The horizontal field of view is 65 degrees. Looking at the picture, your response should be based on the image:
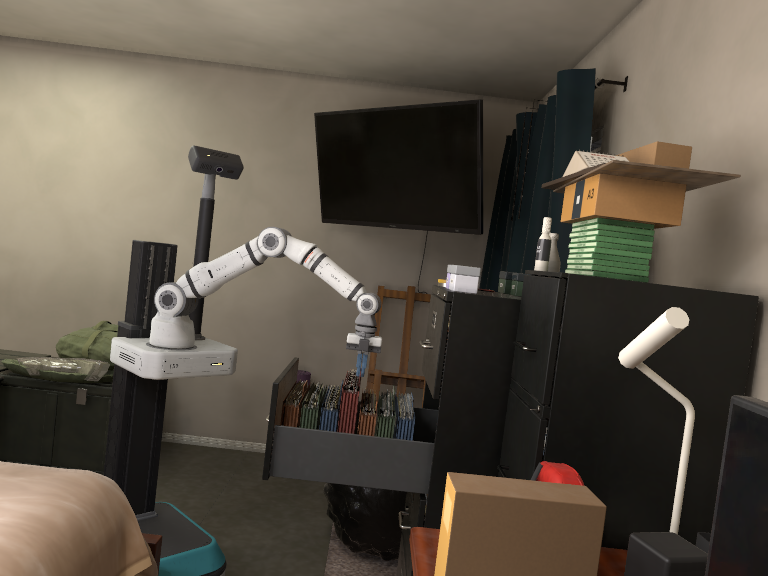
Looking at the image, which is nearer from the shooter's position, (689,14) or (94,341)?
(689,14)

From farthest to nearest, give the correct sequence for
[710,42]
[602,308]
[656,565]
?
1. [710,42]
2. [602,308]
3. [656,565]

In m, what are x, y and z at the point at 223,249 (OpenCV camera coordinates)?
(-1.023, -0.245, 3.812)

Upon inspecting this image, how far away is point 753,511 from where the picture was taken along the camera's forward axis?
81.1 centimetres

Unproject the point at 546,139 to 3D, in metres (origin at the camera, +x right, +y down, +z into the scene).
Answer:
(0.758, -0.693, 2.789)

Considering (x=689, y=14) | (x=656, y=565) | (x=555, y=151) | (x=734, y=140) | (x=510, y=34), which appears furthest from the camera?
(x=510, y=34)

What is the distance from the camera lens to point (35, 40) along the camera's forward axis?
12.263ft

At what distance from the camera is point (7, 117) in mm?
3758

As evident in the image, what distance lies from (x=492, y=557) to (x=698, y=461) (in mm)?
718

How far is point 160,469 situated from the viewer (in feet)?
11.078

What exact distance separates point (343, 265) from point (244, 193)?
77.6 centimetres

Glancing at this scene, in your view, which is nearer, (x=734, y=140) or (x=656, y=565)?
(x=656, y=565)

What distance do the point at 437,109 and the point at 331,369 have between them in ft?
5.796

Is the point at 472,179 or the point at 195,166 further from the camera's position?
the point at 472,179

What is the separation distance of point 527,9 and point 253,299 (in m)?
2.316

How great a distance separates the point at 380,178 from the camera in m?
3.322

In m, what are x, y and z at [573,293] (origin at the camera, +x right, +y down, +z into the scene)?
(0.431, 0.013, 1.359)

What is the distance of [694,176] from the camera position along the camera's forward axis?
49.58 inches

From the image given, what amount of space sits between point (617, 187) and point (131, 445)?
181.7cm

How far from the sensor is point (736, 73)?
1.600 m

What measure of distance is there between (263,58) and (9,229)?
76.61 inches

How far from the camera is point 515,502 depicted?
92.6 cm

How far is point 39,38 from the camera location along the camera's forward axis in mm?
3704
